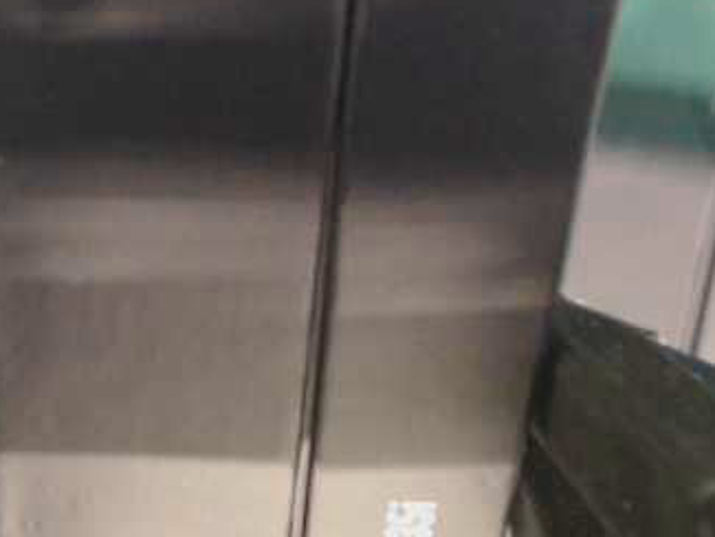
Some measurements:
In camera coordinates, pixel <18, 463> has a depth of 12.7 cm.
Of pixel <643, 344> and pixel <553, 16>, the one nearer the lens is pixel <553, 16>.
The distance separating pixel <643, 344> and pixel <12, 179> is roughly 5.8 cm.
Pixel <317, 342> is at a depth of 12.1 cm.
